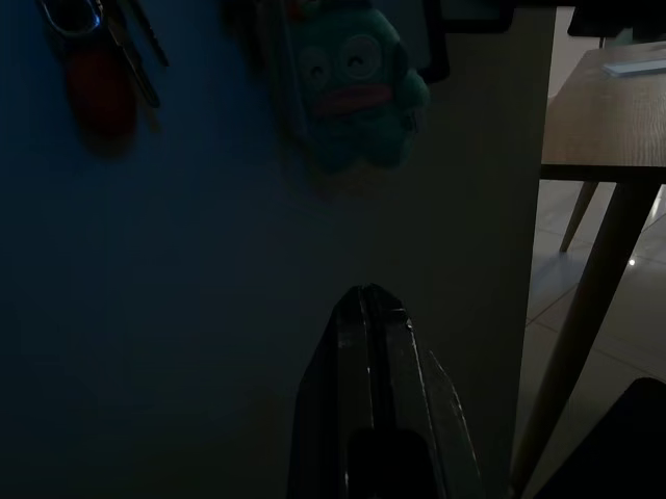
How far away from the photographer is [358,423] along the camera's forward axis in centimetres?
6.9

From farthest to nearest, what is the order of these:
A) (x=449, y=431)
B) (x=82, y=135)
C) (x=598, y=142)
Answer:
(x=598, y=142)
(x=82, y=135)
(x=449, y=431)

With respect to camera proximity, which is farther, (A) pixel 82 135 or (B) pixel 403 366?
(A) pixel 82 135

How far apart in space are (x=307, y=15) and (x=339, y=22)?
0.74 inches

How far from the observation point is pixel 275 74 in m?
0.240

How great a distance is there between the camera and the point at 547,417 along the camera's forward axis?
71.6cm

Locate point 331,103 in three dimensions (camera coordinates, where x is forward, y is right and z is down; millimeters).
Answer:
(243, -2, -83)

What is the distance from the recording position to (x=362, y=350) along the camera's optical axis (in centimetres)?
8.0

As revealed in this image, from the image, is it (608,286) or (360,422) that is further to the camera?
(608,286)

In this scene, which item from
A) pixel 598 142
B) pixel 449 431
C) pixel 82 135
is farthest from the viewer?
pixel 598 142

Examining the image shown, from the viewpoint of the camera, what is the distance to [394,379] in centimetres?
7.5

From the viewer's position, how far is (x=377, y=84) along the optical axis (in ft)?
0.777

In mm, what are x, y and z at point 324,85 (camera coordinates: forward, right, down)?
(240, -6, -93)

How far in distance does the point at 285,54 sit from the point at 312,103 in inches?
1.18

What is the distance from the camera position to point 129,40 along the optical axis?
193 millimetres

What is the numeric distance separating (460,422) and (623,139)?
0.605 m

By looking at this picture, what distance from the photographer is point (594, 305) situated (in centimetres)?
61.7

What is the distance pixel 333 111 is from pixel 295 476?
0.212m

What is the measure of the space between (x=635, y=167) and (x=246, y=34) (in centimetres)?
44.6

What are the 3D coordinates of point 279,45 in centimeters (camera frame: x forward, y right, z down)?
(22.9, -3.1, -11.1)

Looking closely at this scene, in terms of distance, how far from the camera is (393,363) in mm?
78

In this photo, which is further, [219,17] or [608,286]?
[608,286]
